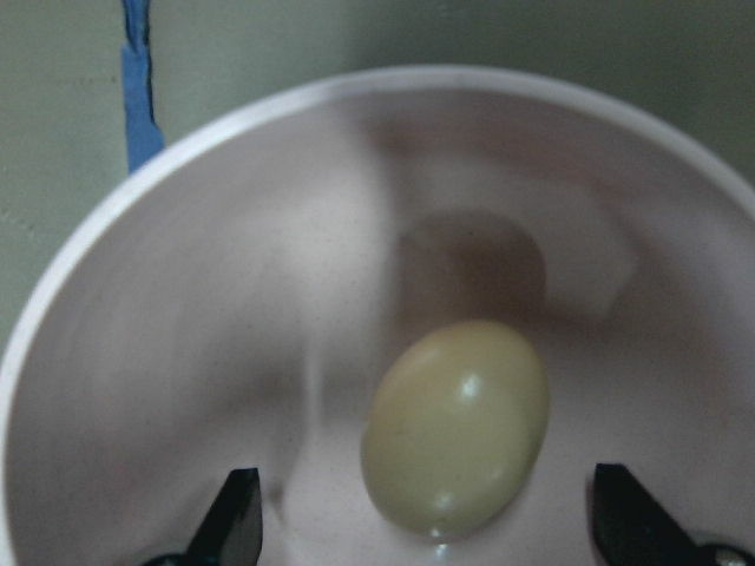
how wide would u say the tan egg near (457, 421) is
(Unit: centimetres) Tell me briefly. The width across the tan egg near (457, 421) works out to 4.3 centimeters.
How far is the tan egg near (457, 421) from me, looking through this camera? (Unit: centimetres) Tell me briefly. From the lens, the tan egg near (457, 421) is about 13.1 centimeters away.
